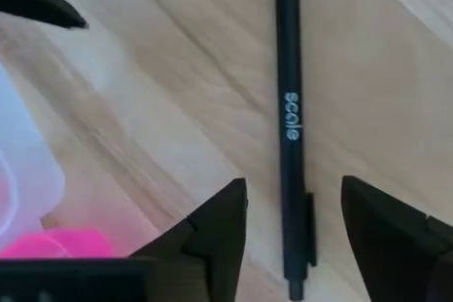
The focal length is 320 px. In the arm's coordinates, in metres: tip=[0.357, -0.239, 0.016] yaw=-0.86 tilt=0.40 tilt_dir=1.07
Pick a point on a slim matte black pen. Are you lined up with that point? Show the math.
Slim matte black pen: pixel (297, 240)
Where the gripper would land: (294, 182)
Gap right in the image ~ 0.002 m
Gap up in the image ~ -0.023 m
Image right, in the arm's axes = (cos(yaw), sin(yaw)) = (cos(-0.86), sin(-0.86)) = (0.652, -0.758)
Image up, in the arm's axes = (-sin(yaw), cos(yaw)) = (0.758, 0.652)
Move = gap right * image right + gap up * image up = 0.002 * (0.652, -0.758) + (-0.023) * (0.758, 0.652) = (-0.016, -0.017) m
Goal = tip + move = (0.357, -0.239) + (-0.016, -0.017) = (0.341, -0.256) m
Distance to move = sqrt((-0.016)**2 + (-0.017)**2) = 0.023 m
Lined up (within 0.02 m)? 0.023 >= 0.02, so no
